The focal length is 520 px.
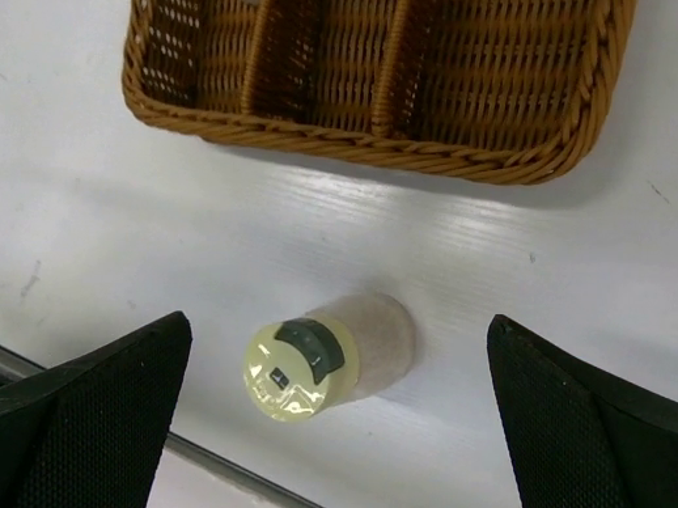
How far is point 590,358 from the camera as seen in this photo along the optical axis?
27.5 centimetres

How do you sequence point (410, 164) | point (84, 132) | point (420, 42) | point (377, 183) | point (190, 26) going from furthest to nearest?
point (84, 132)
point (190, 26)
point (377, 183)
point (420, 42)
point (410, 164)

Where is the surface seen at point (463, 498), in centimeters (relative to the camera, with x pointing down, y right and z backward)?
(14.7, 7.5, -30.4)

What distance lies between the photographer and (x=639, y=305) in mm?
266

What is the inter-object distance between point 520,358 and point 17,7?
557 mm

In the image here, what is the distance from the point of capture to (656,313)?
0.861 feet

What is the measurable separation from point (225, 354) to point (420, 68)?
0.237 m

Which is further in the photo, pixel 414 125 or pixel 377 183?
pixel 377 183

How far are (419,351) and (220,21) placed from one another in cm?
27.1

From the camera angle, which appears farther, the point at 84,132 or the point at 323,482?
the point at 84,132

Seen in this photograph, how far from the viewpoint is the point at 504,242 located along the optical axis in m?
0.296

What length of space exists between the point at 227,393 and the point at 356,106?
22.2 centimetres

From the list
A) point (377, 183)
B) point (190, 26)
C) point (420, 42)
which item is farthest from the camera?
point (190, 26)

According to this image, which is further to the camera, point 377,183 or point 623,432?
point 377,183

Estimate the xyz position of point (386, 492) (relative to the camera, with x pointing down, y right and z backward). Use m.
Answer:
(0.153, 0.031, -0.324)

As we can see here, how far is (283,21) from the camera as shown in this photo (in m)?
0.312

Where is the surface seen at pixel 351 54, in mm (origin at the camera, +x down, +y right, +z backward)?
(-129, 8, -331)

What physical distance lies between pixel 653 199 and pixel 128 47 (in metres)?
0.330

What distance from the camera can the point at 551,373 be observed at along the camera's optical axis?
9.8 cm

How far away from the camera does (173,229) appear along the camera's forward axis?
0.400 meters

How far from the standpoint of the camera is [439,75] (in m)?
0.304

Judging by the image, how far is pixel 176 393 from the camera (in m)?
0.142

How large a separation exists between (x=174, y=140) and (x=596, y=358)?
0.329 meters
